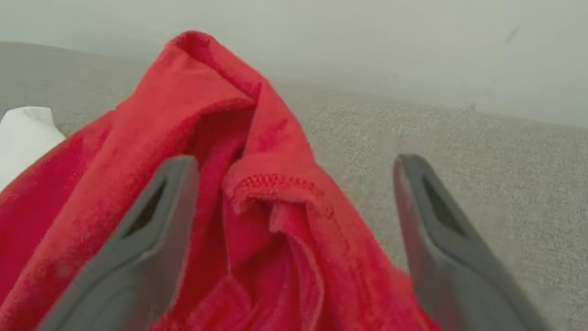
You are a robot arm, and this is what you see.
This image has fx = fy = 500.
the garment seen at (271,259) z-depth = 184 millimetres.
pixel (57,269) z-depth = 144 millimetres.
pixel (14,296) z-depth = 144 millimetres.
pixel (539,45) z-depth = 386 millimetres.
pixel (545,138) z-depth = 285 millimetres.
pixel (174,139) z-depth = 155 millimetres.
